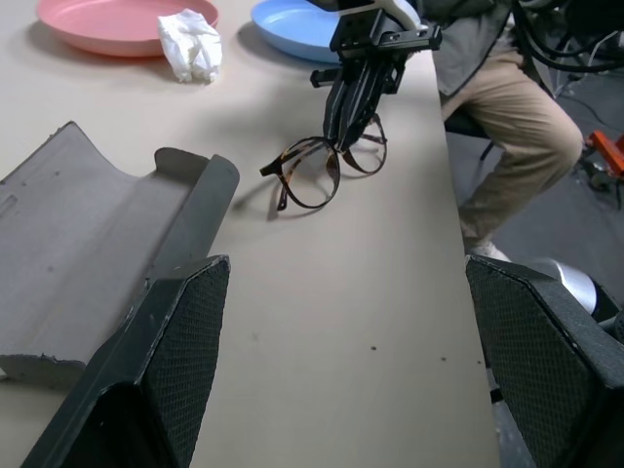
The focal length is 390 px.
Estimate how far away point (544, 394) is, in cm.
6.8
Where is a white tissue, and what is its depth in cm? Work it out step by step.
Pixel: (191, 43)
Edge pixels: (164, 55), (221, 39)
Apparent size = √((221 - 164)² + (55 - 39)²) = 59 px
Actual size ≈ 5.8 cm
Depth = focal length × actual size / apparent size = 390 × 5.8 / 59 = 38.3 cm
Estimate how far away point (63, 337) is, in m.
0.190
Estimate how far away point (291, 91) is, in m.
0.390
